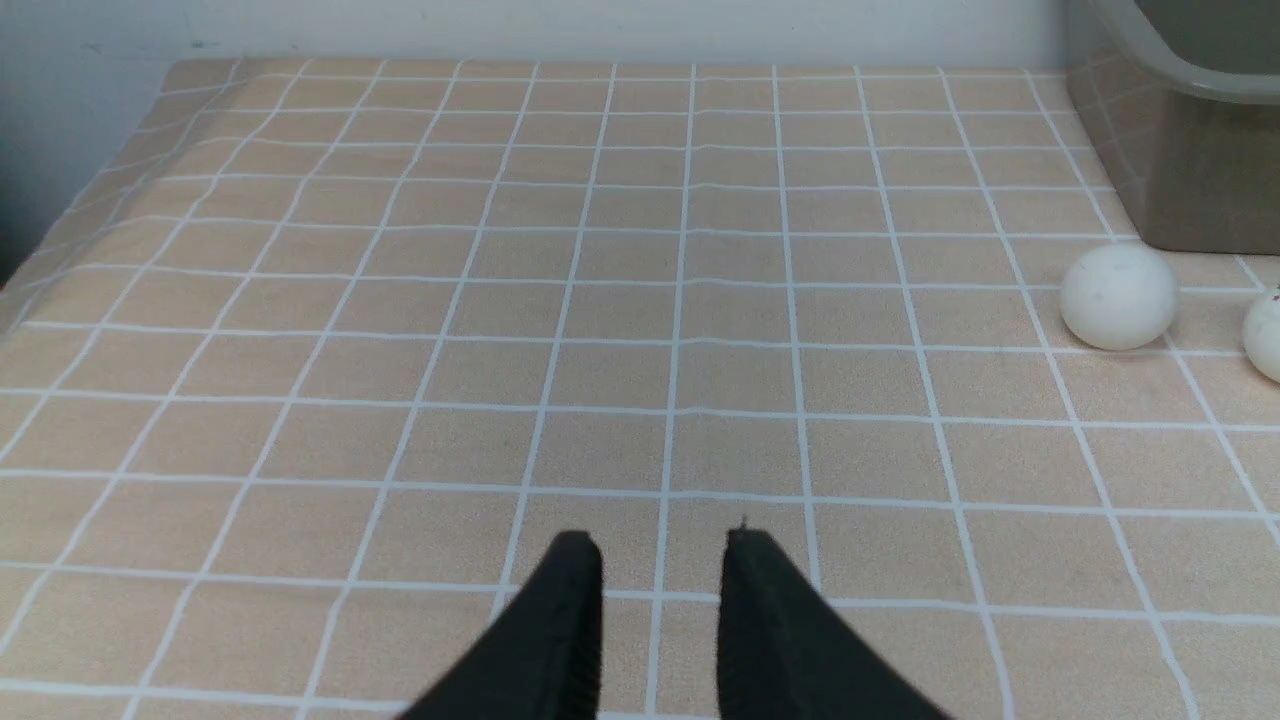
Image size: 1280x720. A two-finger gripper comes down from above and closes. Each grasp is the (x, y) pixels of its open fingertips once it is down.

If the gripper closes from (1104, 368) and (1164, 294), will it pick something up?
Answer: No

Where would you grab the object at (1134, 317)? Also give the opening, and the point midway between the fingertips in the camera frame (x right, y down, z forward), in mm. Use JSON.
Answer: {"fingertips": [[1020, 279], [1205, 361]], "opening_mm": 74, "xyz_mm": [183, -21, 357]}

